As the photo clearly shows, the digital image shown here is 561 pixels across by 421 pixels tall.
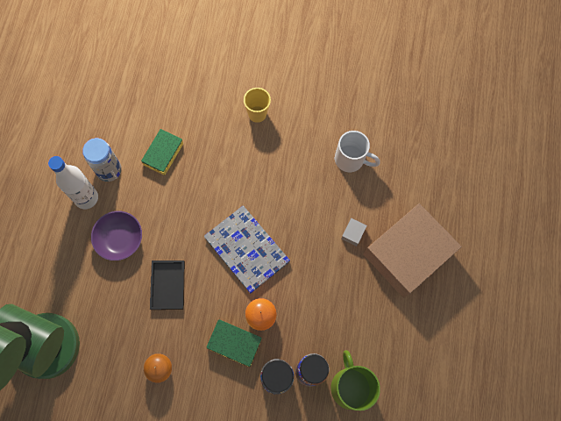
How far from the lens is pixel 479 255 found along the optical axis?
1.46 metres

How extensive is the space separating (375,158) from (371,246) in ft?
0.70

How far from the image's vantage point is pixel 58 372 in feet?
4.34

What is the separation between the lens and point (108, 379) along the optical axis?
4.439ft

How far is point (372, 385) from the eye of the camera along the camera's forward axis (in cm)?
132.7

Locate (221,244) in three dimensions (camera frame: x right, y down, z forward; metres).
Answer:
(-0.140, 0.080, 1.435)

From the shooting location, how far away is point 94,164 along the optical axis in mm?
1382

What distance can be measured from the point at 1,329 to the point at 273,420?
1.996ft

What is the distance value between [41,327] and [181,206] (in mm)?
440

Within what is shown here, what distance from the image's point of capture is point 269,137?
1537 mm

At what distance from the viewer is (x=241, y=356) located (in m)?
1.35

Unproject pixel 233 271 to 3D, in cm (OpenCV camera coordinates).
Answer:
(-10.9, 14.2, 141.7)

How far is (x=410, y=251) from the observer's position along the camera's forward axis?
4.561 ft

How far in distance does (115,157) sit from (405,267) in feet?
2.36

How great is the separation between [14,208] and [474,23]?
4.197ft

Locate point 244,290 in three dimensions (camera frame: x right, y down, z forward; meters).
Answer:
(-0.083, 0.187, 1.421)

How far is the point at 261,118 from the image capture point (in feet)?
5.01
